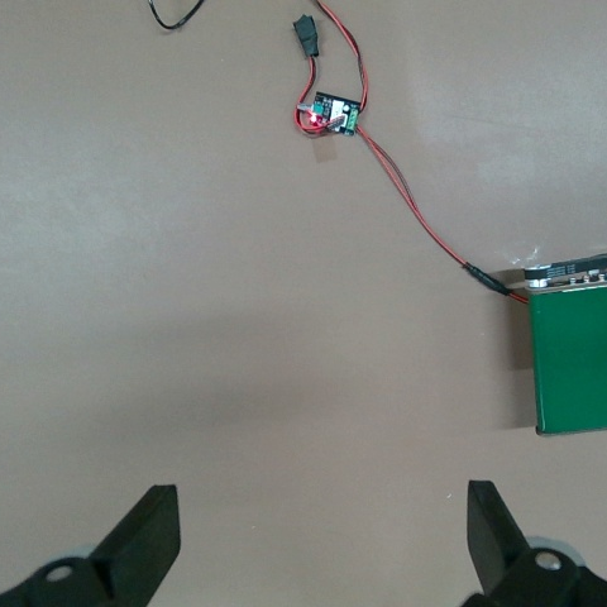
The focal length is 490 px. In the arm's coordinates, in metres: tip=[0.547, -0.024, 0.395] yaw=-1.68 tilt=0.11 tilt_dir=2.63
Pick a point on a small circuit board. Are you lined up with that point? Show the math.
Small circuit board: pixel (337, 110)
Going straight down, the gripper lands at: (363, 296)
Error right in the image: about -0.024 m
Error up in the image: about 0.201 m
Image right, in the arm's axes = (cos(yaw), sin(yaw)) = (cos(-1.68), sin(-1.68)) = (-0.109, -0.994)
Image up, in the arm's axes = (-sin(yaw), cos(yaw)) = (0.994, -0.109)
Move = error right * image right + error up * image up = -0.024 * (-0.109, -0.994) + 0.201 * (0.994, -0.109) = (0.202, 0.002) m
Goal = tip + move = (0.547, -0.024) + (0.202, 0.002) = (0.749, -0.022) m
Distance to move = sqrt(0.202^2 + 0.002^2) = 0.202 m
Lined up (within 0.02 m)? 0.202 >= 0.02, so no
